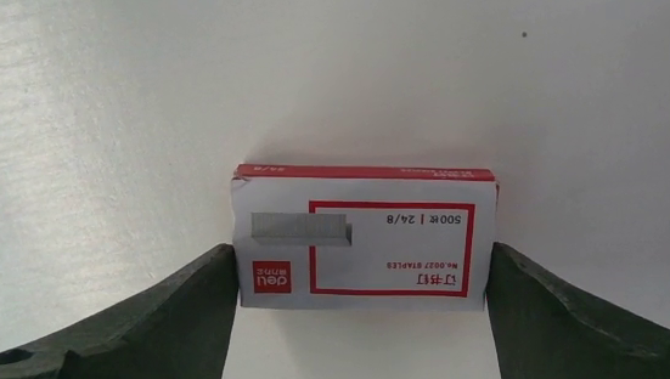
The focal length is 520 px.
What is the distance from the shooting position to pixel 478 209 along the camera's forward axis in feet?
0.433

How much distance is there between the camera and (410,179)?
0.132 metres

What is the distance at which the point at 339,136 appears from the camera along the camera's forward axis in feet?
0.466

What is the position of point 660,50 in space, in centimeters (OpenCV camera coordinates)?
(8.5, -3.6, 13.1)

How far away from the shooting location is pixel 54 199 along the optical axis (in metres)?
0.152

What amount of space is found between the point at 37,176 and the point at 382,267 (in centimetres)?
9.9

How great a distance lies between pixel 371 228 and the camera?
0.135 meters

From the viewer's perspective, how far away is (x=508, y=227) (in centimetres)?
14.7

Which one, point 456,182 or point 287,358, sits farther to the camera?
point 287,358

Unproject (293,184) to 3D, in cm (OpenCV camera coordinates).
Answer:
(-1.0, -0.1, 13.2)

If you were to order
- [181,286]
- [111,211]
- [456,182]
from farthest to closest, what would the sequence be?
[111,211] > [456,182] > [181,286]

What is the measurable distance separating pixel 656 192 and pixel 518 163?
4.1cm

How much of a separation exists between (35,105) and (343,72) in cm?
8.3

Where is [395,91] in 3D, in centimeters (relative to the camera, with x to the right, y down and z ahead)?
(1.6, -2.6, 13.8)

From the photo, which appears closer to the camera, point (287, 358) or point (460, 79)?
point (460, 79)

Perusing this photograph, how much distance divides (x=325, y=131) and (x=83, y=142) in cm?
6.6

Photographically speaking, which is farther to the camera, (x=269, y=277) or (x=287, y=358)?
(x=287, y=358)

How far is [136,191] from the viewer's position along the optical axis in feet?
0.491

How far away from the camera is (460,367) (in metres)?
0.161

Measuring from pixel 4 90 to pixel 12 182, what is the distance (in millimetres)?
26

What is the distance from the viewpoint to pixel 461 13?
131mm

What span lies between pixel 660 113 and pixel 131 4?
0.465 feet

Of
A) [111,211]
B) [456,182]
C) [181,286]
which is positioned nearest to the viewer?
[181,286]
